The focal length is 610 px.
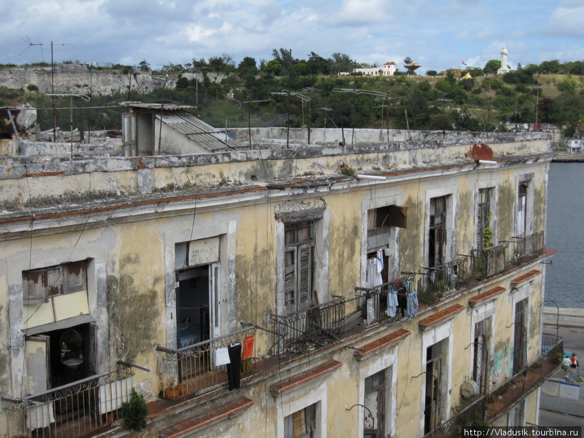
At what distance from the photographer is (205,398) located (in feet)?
28.5

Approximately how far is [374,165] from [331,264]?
7.61ft

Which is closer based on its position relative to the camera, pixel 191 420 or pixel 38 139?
pixel 191 420

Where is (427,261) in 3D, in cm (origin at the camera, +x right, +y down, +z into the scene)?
(317, 99, 1426)

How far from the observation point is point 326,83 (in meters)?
51.5

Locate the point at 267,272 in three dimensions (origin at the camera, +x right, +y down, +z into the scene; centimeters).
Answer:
(-41, 89, 1016)

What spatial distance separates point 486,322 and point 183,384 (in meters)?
10.2

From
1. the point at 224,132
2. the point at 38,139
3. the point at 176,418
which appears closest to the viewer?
the point at 176,418

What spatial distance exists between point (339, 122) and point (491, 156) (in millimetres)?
17061

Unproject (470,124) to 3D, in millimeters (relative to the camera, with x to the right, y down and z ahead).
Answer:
(13348, -7025, 45469)

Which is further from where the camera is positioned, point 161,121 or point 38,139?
point 38,139

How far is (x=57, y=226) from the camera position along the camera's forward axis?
707cm

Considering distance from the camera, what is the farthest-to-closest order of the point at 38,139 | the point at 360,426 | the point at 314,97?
the point at 314,97 → the point at 38,139 → the point at 360,426

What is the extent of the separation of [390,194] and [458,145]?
128 inches

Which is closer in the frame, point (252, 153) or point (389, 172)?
point (252, 153)

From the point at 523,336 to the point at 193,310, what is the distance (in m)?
12.5

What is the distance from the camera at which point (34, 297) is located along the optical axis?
7.33 metres

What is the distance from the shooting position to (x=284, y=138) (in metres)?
19.7

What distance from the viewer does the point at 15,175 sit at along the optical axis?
6918 mm

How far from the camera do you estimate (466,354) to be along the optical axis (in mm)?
15484

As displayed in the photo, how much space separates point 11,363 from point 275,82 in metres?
47.2

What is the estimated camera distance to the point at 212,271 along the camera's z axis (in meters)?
9.48

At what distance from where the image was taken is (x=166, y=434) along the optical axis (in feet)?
26.8
